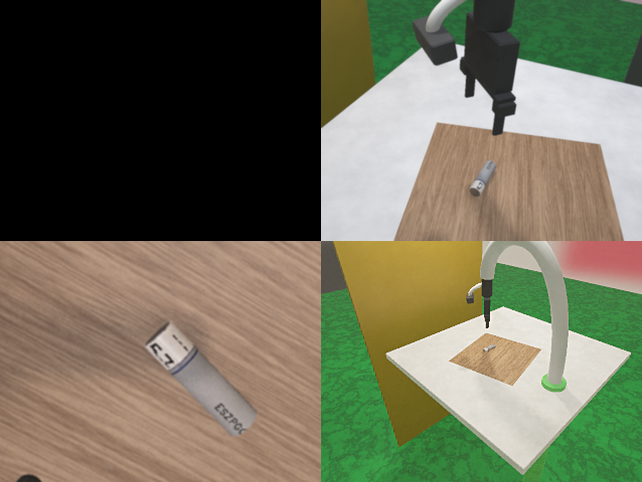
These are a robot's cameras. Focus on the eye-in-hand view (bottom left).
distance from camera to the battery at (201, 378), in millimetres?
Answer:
227 mm
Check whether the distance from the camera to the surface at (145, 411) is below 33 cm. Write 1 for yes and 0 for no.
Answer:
1
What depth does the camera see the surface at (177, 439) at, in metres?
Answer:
0.257 m
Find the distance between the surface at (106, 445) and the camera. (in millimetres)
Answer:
260 mm
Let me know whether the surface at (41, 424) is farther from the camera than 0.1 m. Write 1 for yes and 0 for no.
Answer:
1
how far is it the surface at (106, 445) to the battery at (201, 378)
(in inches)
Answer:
2.7 in
